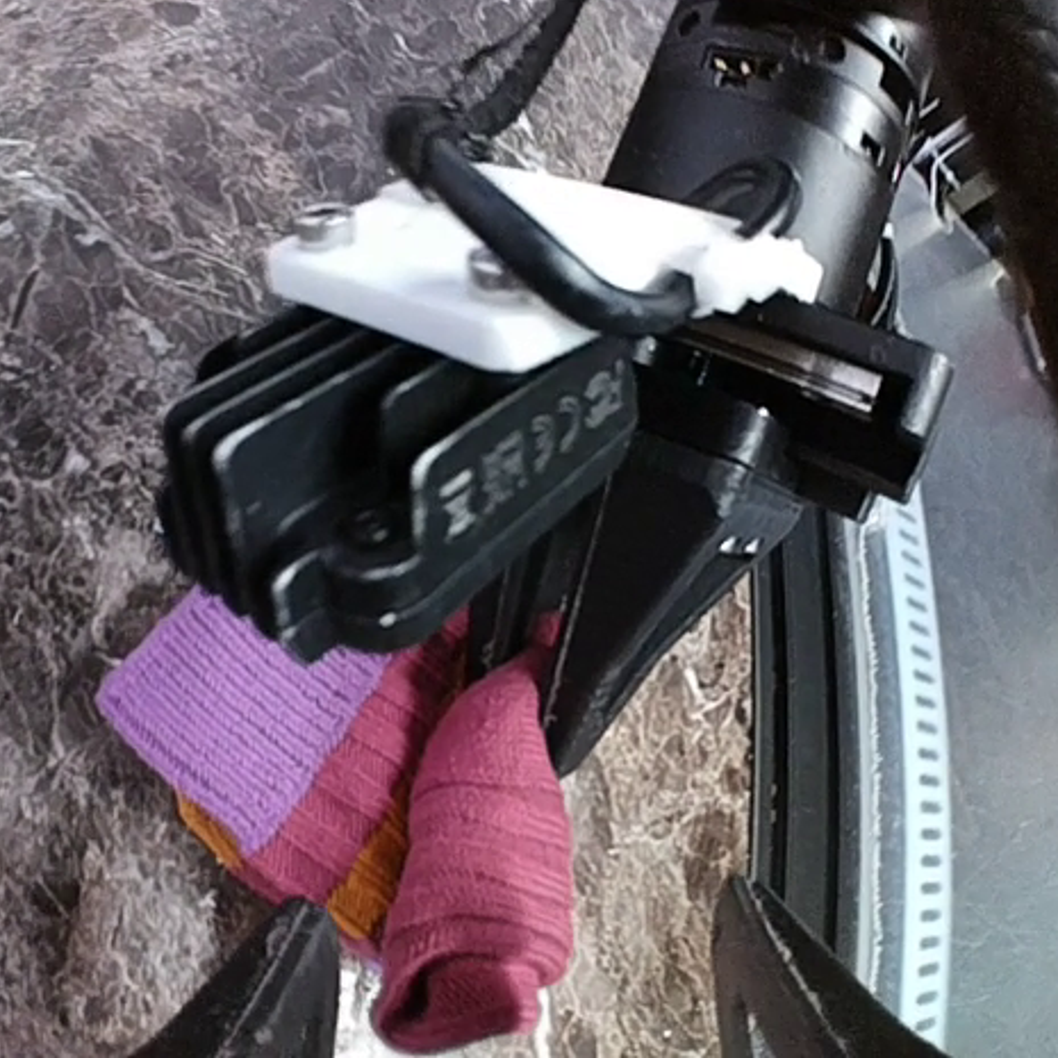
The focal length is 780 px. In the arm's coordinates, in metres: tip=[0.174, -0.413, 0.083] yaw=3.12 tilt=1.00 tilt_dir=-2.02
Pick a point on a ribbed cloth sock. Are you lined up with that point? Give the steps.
Ribbed cloth sock: pixel (478, 922)
Spot straight below the gripper: (432, 913)
Error right in the picture ~ 0.007 m
Error up in the picture ~ -0.002 m
Picture right, in the arm's axes = (cos(yaw), sin(yaw)) = (cos(3.12), sin(3.12)) = (-1.000, 0.022)
Picture up, in the arm's axes = (-sin(yaw), cos(yaw)) = (-0.022, -1.000)
Move = error right * picture right + error up * picture up = 0.007 * (-1.000, 0.022) + (-0.002) * (-0.022, -1.000) = (-0.007, 0.002) m
Goal = tip + move = (0.174, -0.413) + (-0.007, 0.002) = (0.167, -0.411) m
Distance to move = sqrt((-0.007)**2 + 0.002**2) = 0.007 m
Lined up (within 0.02 m)? 0.007 < 0.02, so yes
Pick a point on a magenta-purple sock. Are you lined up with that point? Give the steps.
Magenta-purple sock: pixel (233, 717)
Spot straight below the gripper: (432, 913)
Error right in the picture ~ -0.028 m
Error up in the picture ~ 0.032 m
Picture right, in the arm's axes = (cos(yaw), sin(yaw)) = (cos(3.12), sin(3.12)) = (-1.000, 0.022)
Picture up, in the arm's axes = (-sin(yaw), cos(yaw)) = (-0.022, -1.000)
Move = error right * picture right + error up * picture up = -0.028 * (-1.000, 0.022) + 0.032 * (-0.022, -1.000) = (0.027, -0.033) m
Goal = tip + move = (0.174, -0.413) + (0.027, -0.033) = (0.201, -0.446) m
Distance to move = sqrt(0.027**2 + (-0.033)**2) = 0.043 m
Lined up (within 0.02 m)? 0.043 >= 0.02, so no
